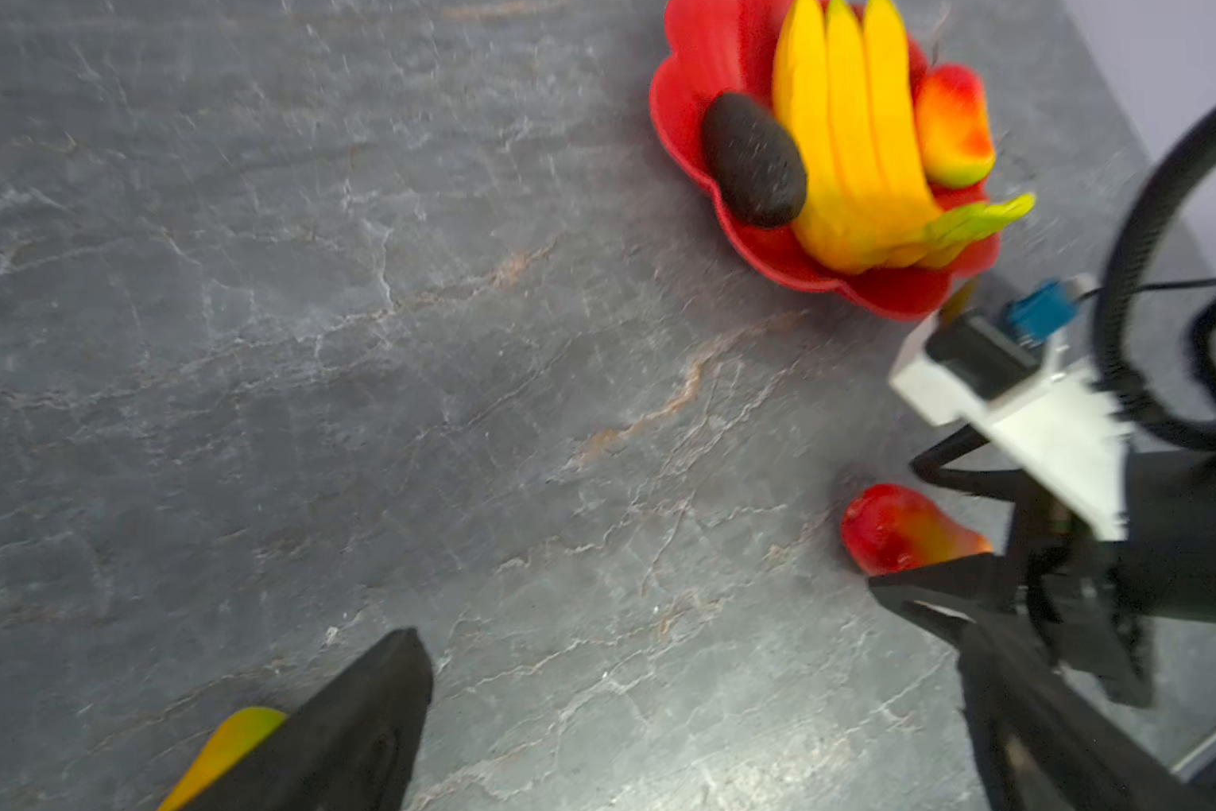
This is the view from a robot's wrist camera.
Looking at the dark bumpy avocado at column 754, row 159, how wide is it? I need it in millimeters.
I'd put it at 50 millimeters.
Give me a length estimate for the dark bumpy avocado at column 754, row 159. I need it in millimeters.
It's 87 millimeters long.
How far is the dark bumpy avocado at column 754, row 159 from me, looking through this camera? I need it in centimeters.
Close to 31.2 centimeters.
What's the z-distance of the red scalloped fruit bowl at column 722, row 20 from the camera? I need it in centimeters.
Close to 35.8 centimeters.
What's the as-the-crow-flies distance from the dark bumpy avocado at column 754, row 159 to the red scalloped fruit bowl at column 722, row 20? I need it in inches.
Looks like 4.5 inches.
